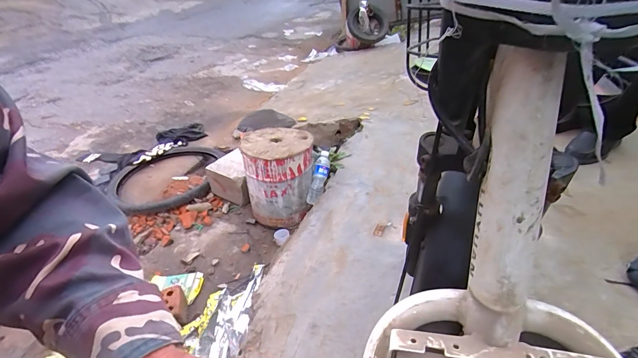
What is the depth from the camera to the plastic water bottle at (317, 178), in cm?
135.2
